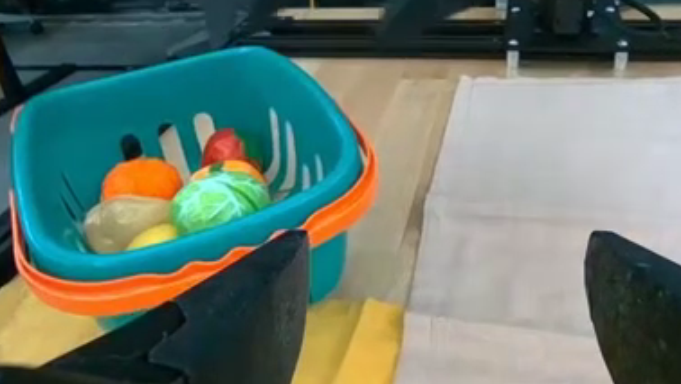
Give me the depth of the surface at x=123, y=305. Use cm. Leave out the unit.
24.7
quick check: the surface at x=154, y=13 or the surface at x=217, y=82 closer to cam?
surface at x=217, y=82
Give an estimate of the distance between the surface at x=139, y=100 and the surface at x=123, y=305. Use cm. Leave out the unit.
21.8
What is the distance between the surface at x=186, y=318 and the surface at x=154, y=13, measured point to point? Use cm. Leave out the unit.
367.8
